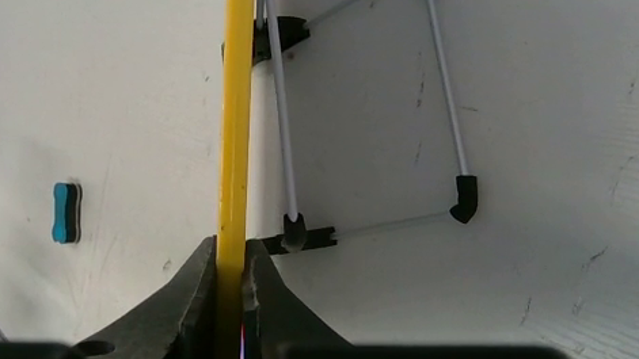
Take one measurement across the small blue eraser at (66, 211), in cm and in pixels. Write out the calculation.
Actual size ~ 7.1 cm
Edges: (66, 183), (66, 243)
Size in pixels = 243 - 183 = 60 px
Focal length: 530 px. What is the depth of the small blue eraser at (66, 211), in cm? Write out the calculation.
Depth = focal length * actual size / size in pixels = 530 * 7.1 / 60 = 62.7 cm
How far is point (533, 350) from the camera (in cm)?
3.4
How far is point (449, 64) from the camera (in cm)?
30.3
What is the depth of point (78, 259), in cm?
64.7
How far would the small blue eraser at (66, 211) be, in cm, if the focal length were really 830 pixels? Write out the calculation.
Depth = focal length * actual size / size in pixels = 830 * 7.1 / 60 = 98.2 cm
